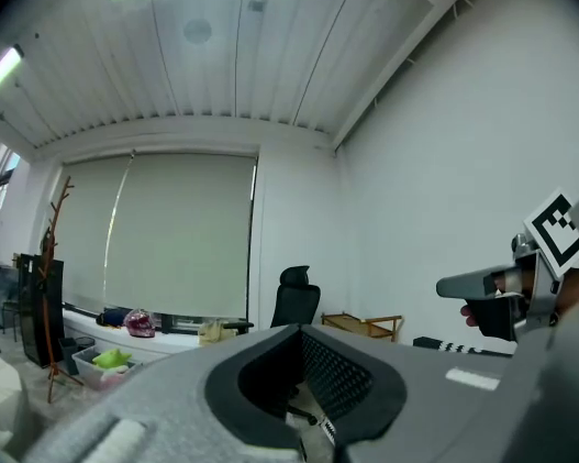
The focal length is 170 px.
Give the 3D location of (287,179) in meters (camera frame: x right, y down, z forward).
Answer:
(-0.027, -0.581, 1.838)

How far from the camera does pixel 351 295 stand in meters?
1.557

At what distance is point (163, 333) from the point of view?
1.317m

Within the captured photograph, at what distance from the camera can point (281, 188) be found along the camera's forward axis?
5.894ft

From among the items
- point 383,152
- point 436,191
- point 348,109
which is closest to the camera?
point 436,191

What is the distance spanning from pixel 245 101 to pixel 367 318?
2.591 meters

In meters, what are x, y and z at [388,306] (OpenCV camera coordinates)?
(0.786, 0.587, 1.114)

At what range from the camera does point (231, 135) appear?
1.815 metres

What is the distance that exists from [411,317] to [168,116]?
325.4 centimetres

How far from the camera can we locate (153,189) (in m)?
1.622

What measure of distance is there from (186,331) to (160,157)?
2.059m

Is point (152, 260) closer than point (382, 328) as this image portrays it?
No

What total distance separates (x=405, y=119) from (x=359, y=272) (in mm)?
1454

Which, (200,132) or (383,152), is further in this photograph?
(200,132)

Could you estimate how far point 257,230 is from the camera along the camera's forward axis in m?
1.623

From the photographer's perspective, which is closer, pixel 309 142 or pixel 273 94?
pixel 273 94

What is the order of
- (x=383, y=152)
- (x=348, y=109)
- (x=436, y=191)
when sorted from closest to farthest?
(x=436, y=191)
(x=383, y=152)
(x=348, y=109)

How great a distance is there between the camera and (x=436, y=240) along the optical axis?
0.831 meters

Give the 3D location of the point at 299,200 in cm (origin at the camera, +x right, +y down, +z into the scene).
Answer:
(10.6, -33.6, 179.6)

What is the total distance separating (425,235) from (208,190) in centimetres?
204.5

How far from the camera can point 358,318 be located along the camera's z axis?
54.78 inches

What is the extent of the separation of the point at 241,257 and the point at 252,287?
33.2 centimetres

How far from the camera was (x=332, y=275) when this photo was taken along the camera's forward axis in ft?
5.387
